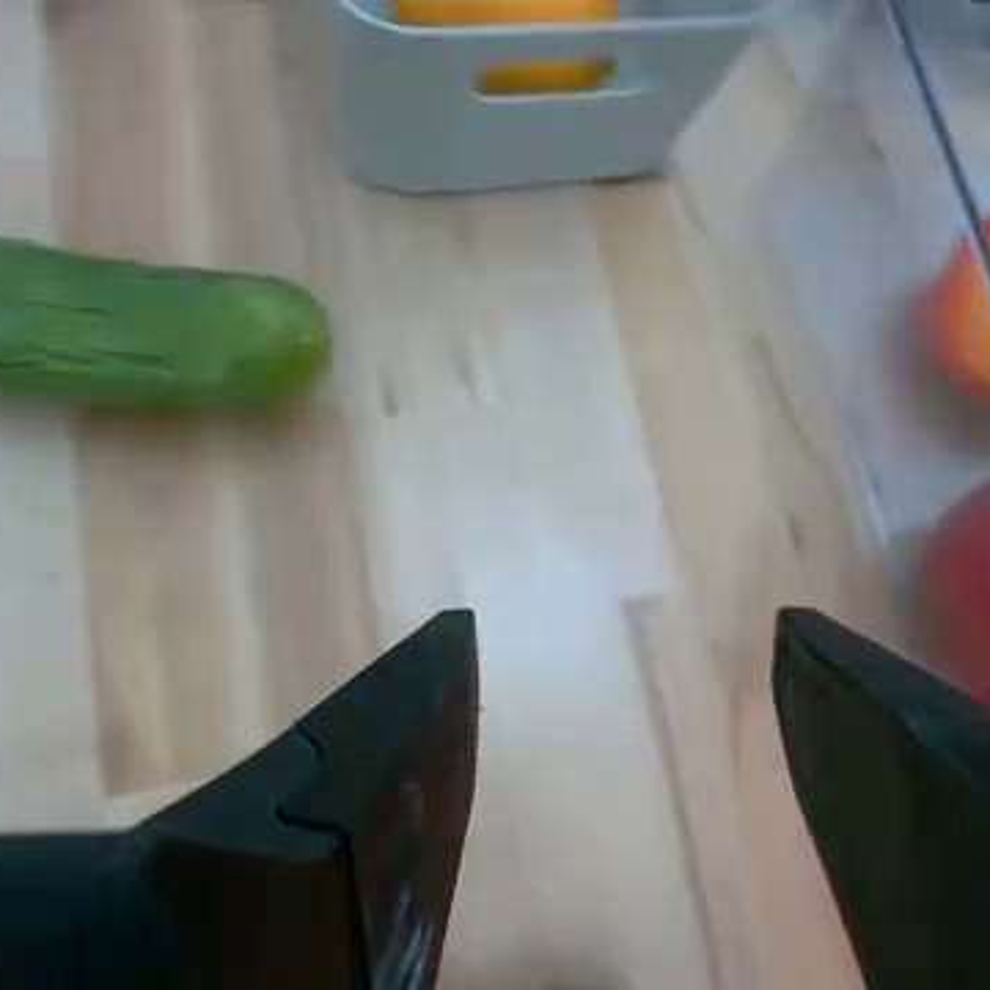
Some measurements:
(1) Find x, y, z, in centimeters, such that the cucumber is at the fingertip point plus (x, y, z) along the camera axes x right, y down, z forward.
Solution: (-14.4, -6.5, 12.3)
